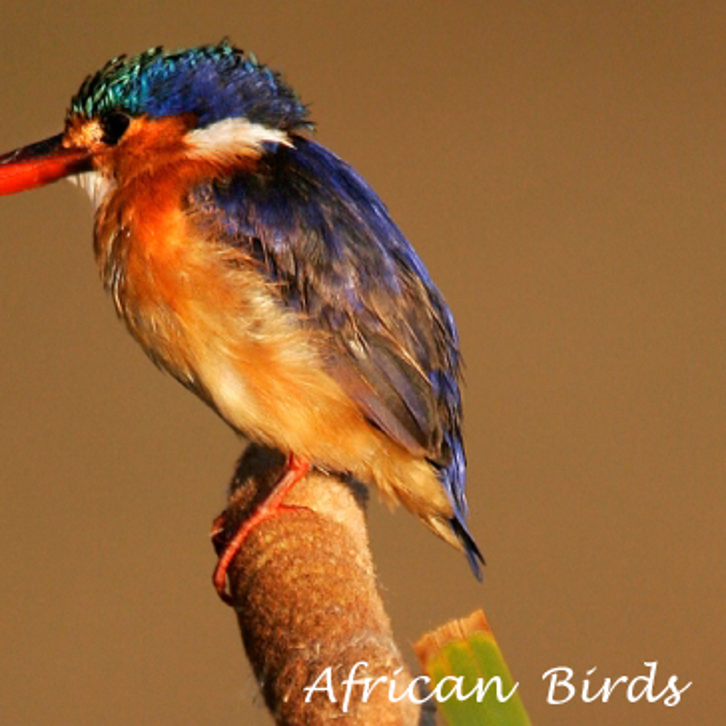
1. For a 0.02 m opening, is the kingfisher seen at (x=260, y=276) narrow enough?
no
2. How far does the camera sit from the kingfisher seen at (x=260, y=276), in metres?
0.29 m
